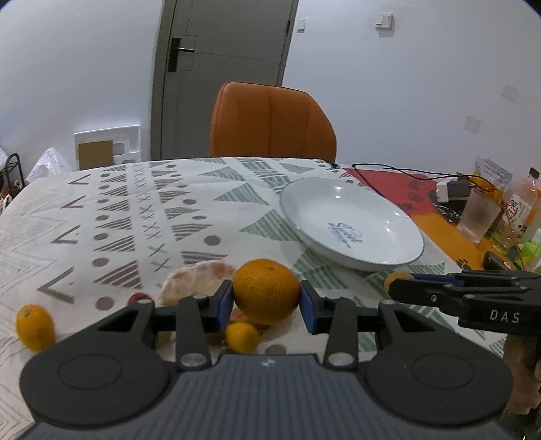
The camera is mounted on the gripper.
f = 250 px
The orange chair @ [272, 124] is at a depth of 80.0 cm.
Measured in 3D, the distance from the orange chair @ [272, 124] to the peeled pinkish citrus @ [195, 283] is 71.2 cm.
The nearer to the camera, of the large orange @ [266, 290] and point [290, 245], is the large orange @ [266, 290].
Relative to the camera, the white plate @ [351, 223] sits at a depth of 36.2 cm.
The distance between the lens and the peeled pinkish citrus @ [195, 283] is 21.3 cm.
Of the patterned bench @ [142, 210] and the small mandarin @ [241, 336], the one in front from the camera's view is the small mandarin.
The distance between the lens and point [334, 149] is 86.0 cm.
Looking at point [106, 176] and point [234, 57], the one further back is point [234, 57].
